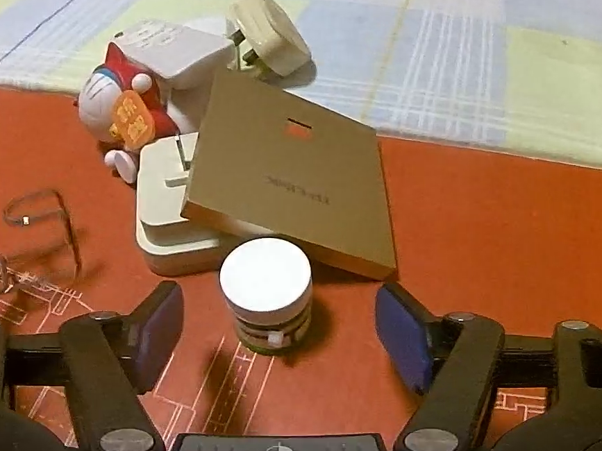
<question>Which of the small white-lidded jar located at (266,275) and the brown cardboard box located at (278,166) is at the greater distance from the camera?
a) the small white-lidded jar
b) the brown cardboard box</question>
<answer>b) the brown cardboard box</answer>
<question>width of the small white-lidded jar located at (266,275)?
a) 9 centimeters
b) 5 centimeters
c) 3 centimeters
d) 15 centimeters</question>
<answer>c) 3 centimeters</answer>
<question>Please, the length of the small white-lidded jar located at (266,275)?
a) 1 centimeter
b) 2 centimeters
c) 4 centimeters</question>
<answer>c) 4 centimeters</answer>
